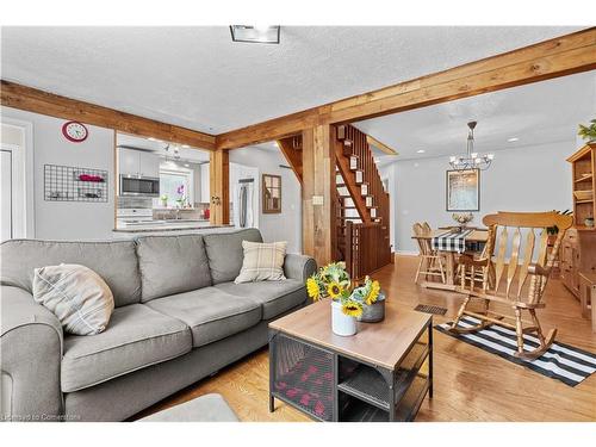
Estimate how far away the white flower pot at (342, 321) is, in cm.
138.6
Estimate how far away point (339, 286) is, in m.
1.44
